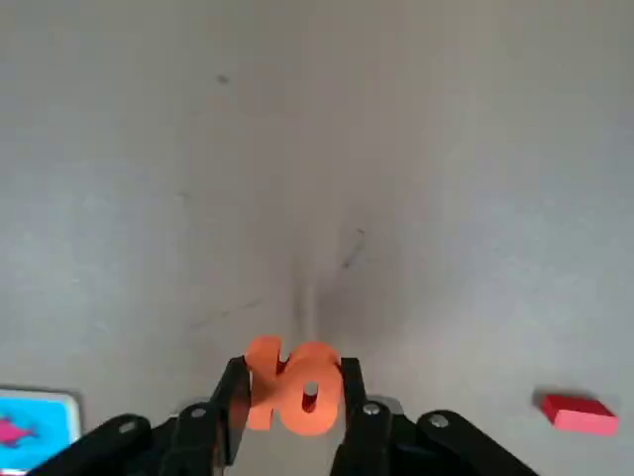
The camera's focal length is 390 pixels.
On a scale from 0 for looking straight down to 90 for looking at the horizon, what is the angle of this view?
13°.

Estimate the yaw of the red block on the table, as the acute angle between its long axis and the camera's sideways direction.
6°.

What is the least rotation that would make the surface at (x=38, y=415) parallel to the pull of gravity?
88°.

